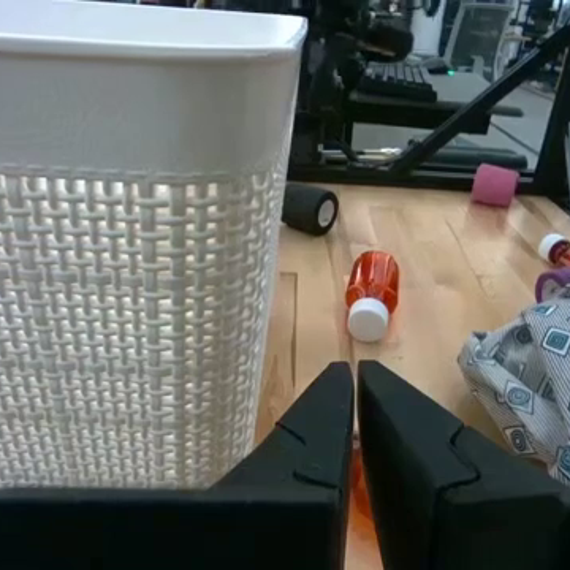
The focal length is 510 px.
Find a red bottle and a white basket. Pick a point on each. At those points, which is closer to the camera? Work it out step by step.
Red bottle: pixel (371, 298), depth ≈ 38.9 cm
White basket: pixel (43, 136), depth ≈ 10.3 cm
Depths: 10.3 < 38.9
Closer to the camera: white basket
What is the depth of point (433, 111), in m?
1.050
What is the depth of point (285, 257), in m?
0.505
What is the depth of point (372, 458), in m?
0.088
